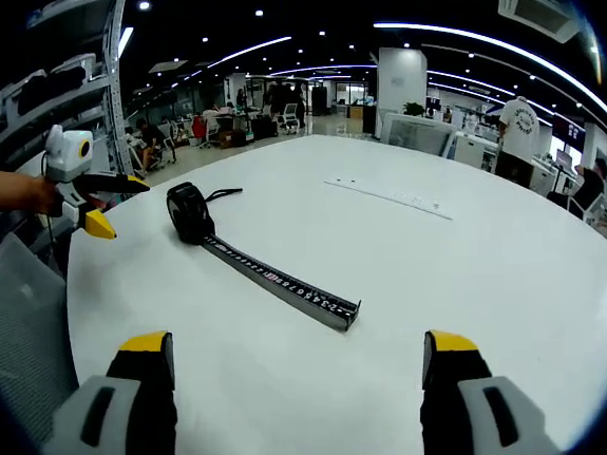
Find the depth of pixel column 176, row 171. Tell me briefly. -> Depth: 3.31 meters.
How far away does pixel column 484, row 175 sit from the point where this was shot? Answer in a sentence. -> Its depth is about 0.63 meters.
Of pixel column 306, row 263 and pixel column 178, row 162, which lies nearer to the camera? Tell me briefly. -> Pixel column 306, row 263, it seems.
